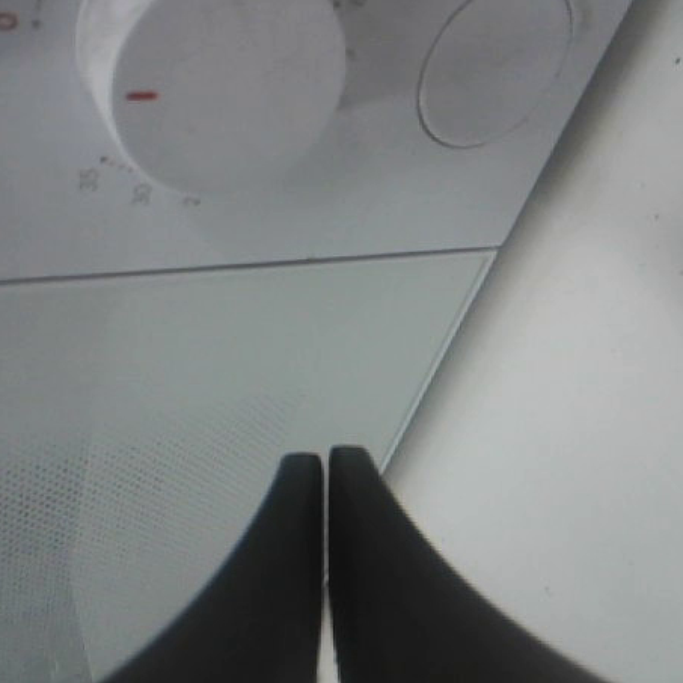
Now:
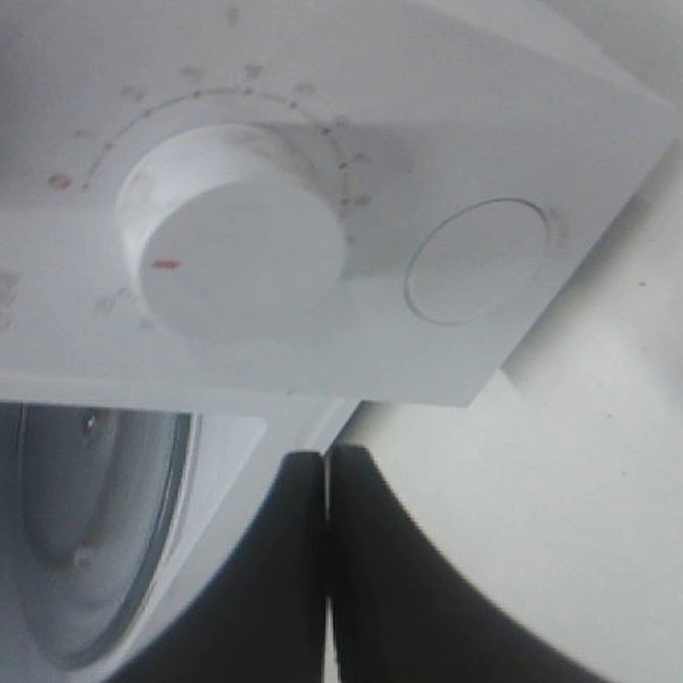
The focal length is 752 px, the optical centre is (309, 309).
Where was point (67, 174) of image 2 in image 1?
[11, 9]
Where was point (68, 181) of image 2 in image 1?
[15, 19]
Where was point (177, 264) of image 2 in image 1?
[154, 95]
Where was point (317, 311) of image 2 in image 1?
[326, 151]
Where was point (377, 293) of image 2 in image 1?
[389, 118]
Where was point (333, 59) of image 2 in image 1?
out of view
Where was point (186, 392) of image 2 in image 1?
[201, 271]
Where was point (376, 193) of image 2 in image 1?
out of view
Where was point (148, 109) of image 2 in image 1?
out of view
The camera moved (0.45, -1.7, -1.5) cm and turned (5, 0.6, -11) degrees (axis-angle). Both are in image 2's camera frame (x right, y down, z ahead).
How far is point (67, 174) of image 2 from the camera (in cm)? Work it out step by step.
Same point in image 1: (11, 9)
Lens distortion: small
Corrected for the turn = (11, 9) rotated by (-5, -0.6, 11) degrees = (67, 32)
Disparity in y = 32 - 174 = -142 px
Pixels from centre = 32 - 309 = -277 px
Depth = (focal length × move down - pixels from centre × move ahead) / disparity = (752 × (-1.7) - (-277) × (-1.5)) / (-142) = (-1278.4 - 415.5) / (-142) = -1693.9 / (-142) = 11.9 cm
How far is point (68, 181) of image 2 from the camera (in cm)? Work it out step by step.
Same point in image 1: (15, 19)
Lens distortion: small
Corrected for the turn = (15, 19) rotated by (-5, -0.6, 11) degrees = (68, 41)
Disparity in y = 41 - 181 = -140 px
Pixels from centre = 41 - 309 = -268 px
Depth = (focal length × move down - pixels from centre × move ahead) / disparity = (752 × (-1.7) - (-268) × (-1.5)) / (-140) = (-1278.4 - 402) / (-140) = -1680.4 / (-140) = 12.0 cm
